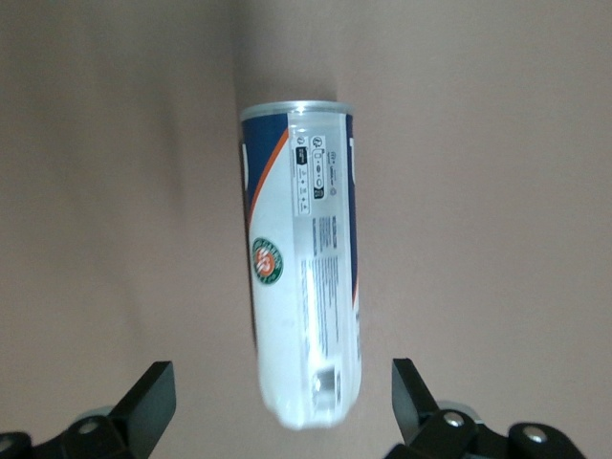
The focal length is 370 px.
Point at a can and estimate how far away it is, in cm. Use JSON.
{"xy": [305, 267], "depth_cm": 22.5}
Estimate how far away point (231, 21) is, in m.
0.278
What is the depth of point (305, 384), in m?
0.237
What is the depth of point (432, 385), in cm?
33.5
